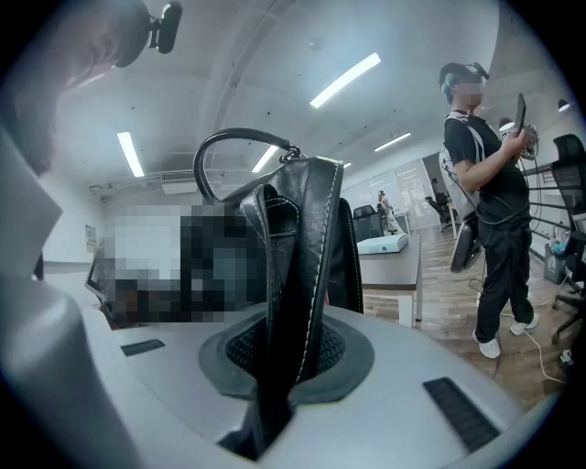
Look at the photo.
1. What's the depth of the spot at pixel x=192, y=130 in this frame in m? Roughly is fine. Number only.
2.1
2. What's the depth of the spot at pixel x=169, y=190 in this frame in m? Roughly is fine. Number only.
2.9
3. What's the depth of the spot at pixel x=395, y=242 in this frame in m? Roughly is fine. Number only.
0.7
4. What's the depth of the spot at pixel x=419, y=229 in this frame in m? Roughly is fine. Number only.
3.9
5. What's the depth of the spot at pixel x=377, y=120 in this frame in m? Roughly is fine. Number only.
3.4
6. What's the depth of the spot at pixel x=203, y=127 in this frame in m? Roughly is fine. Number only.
2.1
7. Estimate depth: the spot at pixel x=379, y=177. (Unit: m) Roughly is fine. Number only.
4.8
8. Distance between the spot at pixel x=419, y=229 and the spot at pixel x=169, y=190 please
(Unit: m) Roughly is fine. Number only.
7.9
